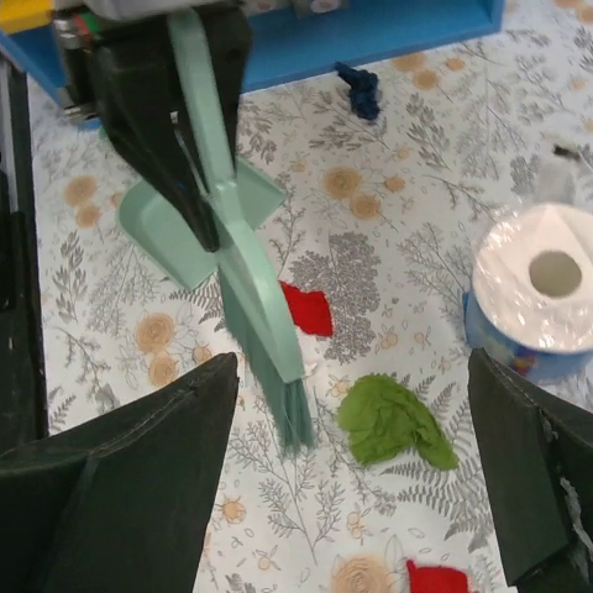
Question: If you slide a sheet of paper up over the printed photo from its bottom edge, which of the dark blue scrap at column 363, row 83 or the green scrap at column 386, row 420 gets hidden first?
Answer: the green scrap

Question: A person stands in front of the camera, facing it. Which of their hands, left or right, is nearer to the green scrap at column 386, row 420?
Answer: left

